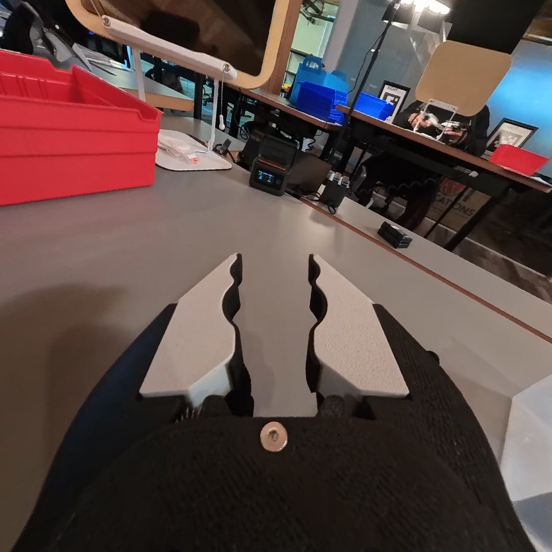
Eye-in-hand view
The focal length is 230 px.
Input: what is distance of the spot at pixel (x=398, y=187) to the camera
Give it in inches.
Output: Somewhere near 58.5 in.
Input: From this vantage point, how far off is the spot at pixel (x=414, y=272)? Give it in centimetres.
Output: Approximately 40.2 cm.
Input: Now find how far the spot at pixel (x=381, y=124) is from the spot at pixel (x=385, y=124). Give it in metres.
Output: About 0.027 m.
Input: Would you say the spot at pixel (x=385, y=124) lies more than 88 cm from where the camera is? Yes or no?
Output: Yes.
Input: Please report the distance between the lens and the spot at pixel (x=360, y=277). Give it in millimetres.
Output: I'd say 340 mm.
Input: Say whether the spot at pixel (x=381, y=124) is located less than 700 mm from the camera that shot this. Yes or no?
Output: No.
